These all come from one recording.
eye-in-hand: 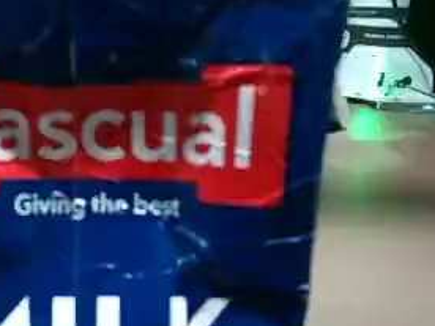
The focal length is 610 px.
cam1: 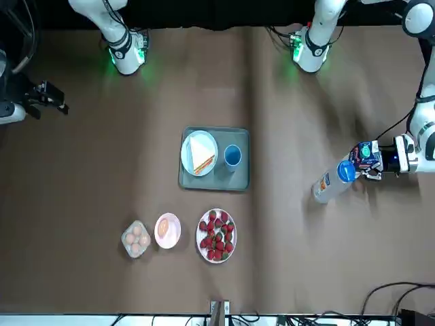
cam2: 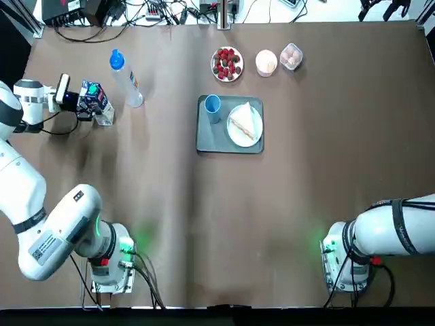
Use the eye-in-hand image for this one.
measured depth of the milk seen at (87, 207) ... 0.073 metres
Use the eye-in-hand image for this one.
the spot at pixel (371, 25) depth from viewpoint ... 1.284 metres
